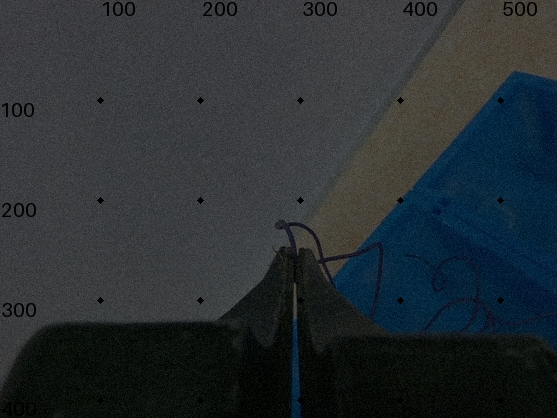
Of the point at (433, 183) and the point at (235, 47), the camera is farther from the point at (235, 47).
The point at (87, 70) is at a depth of 37 cm.
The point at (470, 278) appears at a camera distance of 39 cm.
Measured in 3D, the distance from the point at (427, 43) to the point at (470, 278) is 41 cm.
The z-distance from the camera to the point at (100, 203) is 43 cm.
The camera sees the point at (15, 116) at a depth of 36 cm.
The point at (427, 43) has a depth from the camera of 60 cm.
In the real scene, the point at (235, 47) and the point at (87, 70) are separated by 16 cm, point to point.
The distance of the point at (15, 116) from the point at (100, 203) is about 12 cm.
